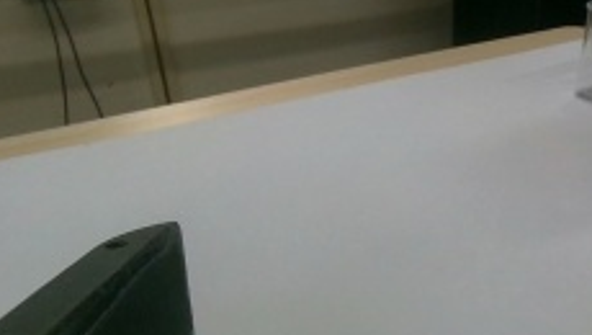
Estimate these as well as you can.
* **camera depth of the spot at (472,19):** 55.5in.
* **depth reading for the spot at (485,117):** 15.6in.
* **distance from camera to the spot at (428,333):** 8.5in.
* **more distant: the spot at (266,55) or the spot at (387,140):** The spot at (266,55).
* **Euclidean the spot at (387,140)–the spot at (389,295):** 6.2in.
